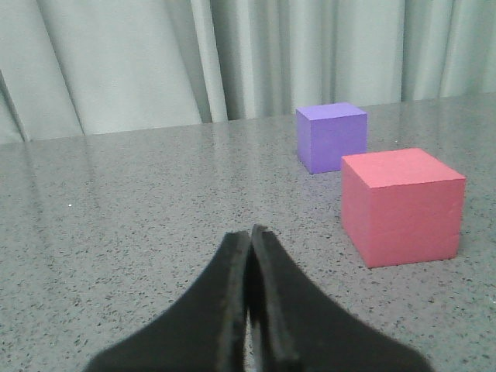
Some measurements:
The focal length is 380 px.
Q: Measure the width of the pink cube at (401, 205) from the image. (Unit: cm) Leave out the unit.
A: 8.3
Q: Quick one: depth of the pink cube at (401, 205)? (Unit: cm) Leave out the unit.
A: 23.5
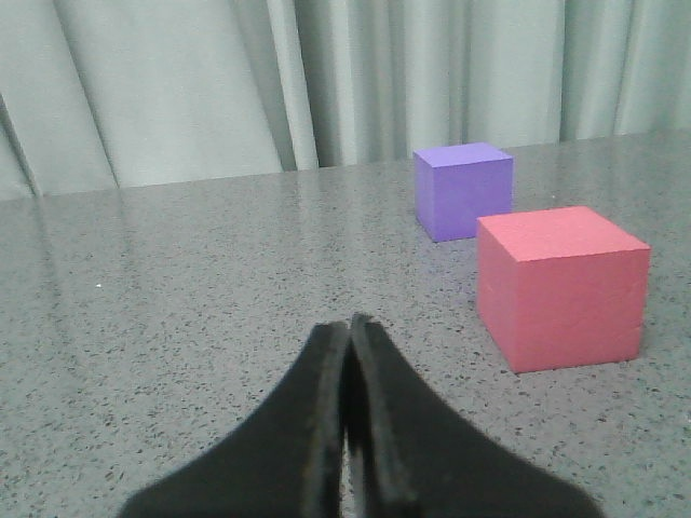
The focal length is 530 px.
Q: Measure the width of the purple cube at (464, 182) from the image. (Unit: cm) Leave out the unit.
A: 7.6
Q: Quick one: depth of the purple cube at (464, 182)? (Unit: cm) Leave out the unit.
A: 39.0
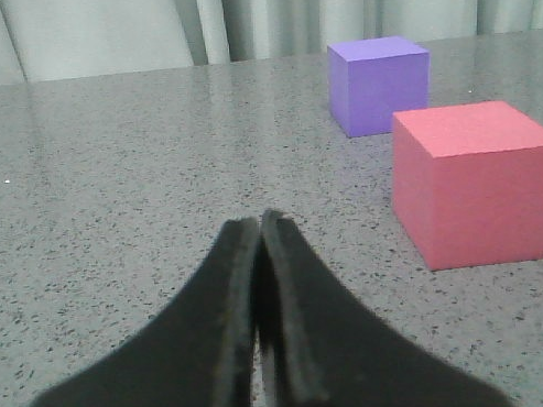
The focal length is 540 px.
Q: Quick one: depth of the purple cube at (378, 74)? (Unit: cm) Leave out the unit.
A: 38.9
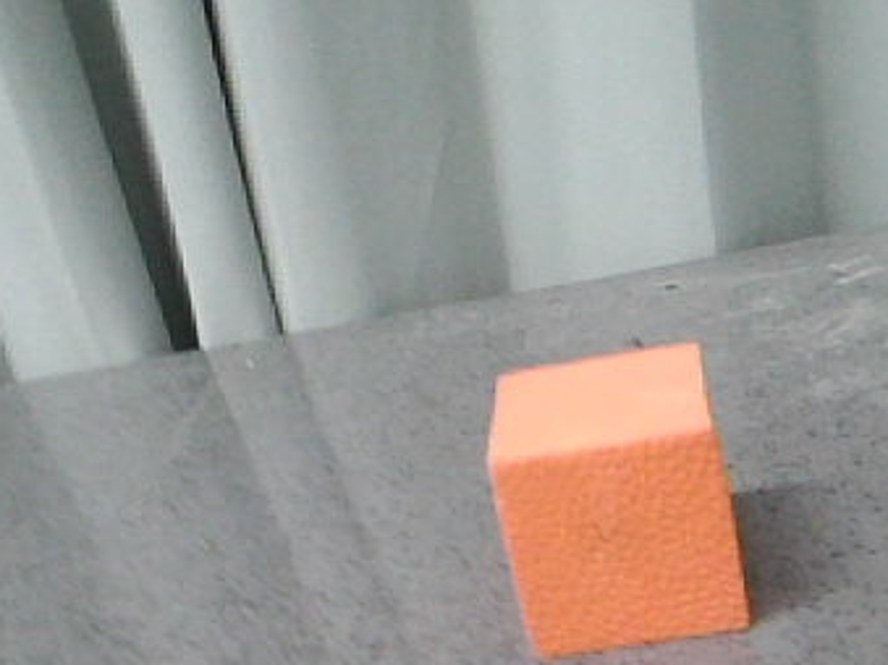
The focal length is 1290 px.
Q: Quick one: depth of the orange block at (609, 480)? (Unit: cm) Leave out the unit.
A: 32.7
